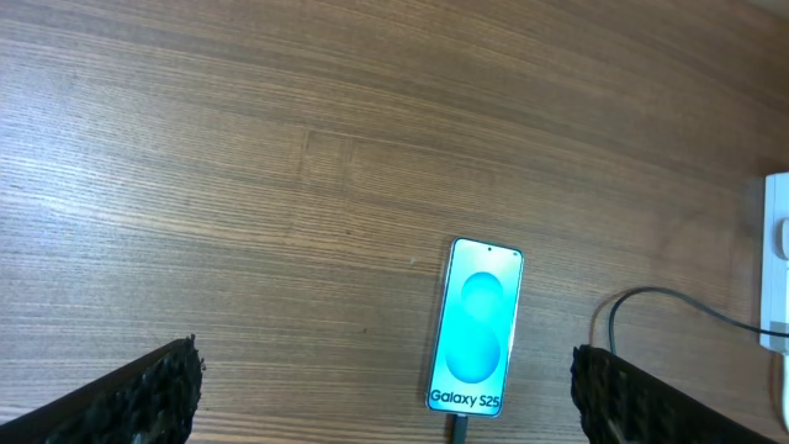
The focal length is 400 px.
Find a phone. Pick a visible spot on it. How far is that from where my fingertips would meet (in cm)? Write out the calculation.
Where the fingertips would meet: pixel (391, 364), depth ≈ 9.5 cm
Phone: pixel (486, 264), depth ≈ 35.1 cm
Forward = object depth − fingertip depth = 35.1 − 9.5 = 25.6 cm
Right of the fingertips ≈ 8.1 cm
Down from the fingertips ≈ 0.2 cm
Straight-line distance = √(forward² + right² + down²) = √(25.6² + 8.1² + 0.2²) = 26.9 cm
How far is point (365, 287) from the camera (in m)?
0.33
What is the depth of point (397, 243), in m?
0.34
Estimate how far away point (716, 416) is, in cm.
6.3
